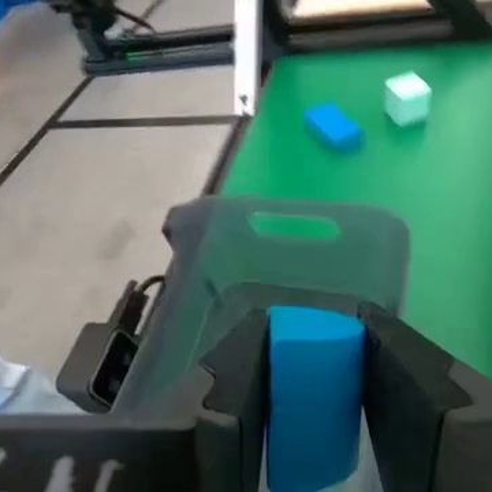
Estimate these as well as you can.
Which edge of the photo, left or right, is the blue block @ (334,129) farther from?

left

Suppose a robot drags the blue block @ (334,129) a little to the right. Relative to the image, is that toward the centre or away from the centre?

away from the centre

